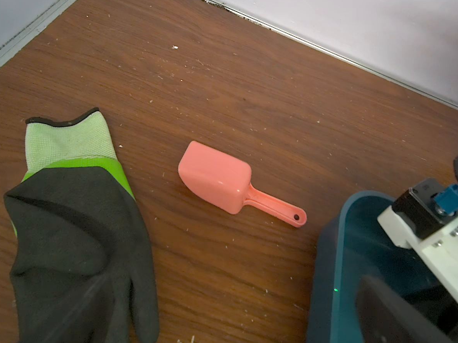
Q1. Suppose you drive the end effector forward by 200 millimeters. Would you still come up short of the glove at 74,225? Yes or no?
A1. No

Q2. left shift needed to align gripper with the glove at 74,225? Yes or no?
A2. Yes

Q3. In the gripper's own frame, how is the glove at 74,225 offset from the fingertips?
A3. Left by 134 millimeters, down by 79 millimeters, forward by 105 millimeters

